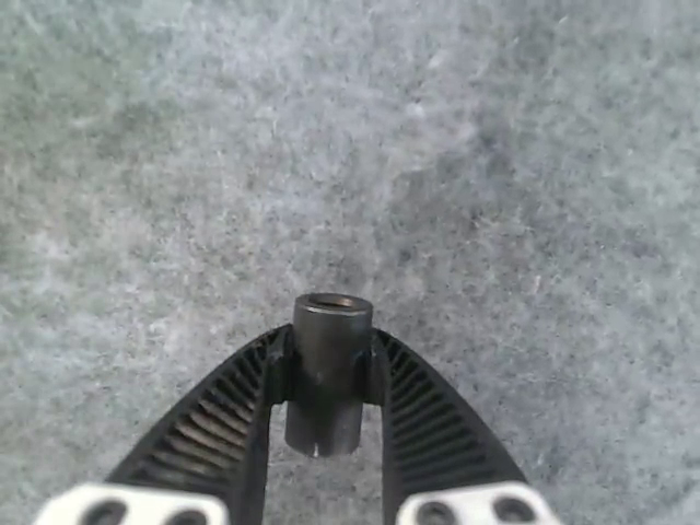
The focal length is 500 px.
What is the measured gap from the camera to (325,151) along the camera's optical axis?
136mm

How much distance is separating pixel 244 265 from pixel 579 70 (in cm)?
10.7

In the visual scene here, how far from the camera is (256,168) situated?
0.445 feet

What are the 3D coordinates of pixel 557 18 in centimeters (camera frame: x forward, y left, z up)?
(13.5, -5.8, 6.6)

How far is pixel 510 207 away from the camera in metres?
0.14

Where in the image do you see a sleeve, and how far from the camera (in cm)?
(325, 377), 11.6 cm

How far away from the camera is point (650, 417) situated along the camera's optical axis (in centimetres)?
14.8

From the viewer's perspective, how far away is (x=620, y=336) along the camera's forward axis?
145 mm

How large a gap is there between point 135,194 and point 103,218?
0.01m

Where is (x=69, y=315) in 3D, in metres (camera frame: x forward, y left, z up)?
(0.137, 0.076, -0.016)

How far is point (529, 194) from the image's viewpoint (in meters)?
0.14

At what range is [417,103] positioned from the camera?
136mm

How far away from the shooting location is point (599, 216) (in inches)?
5.57

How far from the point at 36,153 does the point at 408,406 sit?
0.381ft

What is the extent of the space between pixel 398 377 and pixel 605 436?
3.18 inches
